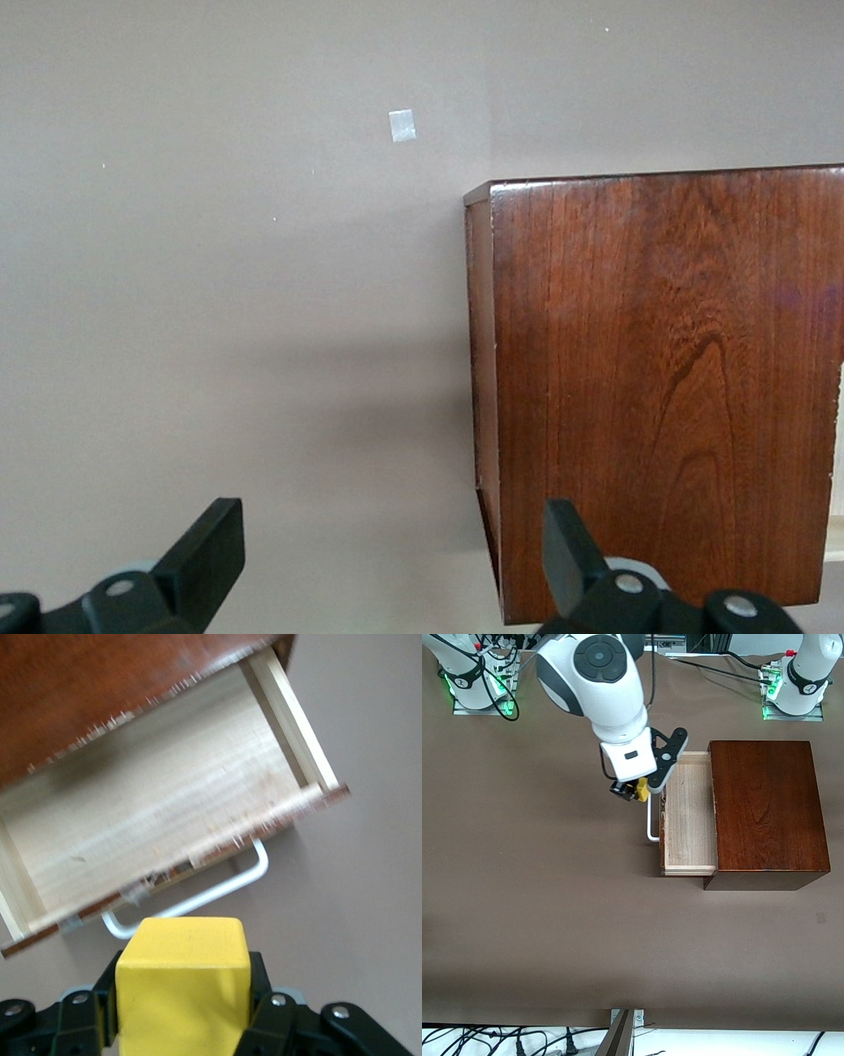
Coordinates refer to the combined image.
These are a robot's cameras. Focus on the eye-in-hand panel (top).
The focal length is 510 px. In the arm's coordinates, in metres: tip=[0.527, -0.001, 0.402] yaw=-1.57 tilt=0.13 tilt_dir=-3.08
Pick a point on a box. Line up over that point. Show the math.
Box: pixel (661, 385)
Going straight down, the gripper lands at: (413, 300)
Offset right in the image ≈ 0.181 m
Offset up in the image ≈ -0.030 m
Image right, in the arm's axes = (cos(yaw), sin(yaw)) = (cos(-1.57), sin(-1.57)) = (0.001, -1.000)
Image up, in the arm's axes = (-sin(yaw), cos(yaw)) = (1.000, 0.001)
Move = offset right · image right + offset up · image up = 0.181 · (0.001, -1.000) + (-0.030) · (1.000, 0.001) = (-0.030, -0.181) m
Goal = tip + move = (0.527, -0.001) + (-0.030, -0.181) = (0.497, -0.182) m
Distance to move = √((-0.030)² + (-0.181)²) = 0.183 m
Lined up already (within 0.02 m)? 0.183 ≥ 0.02, so no
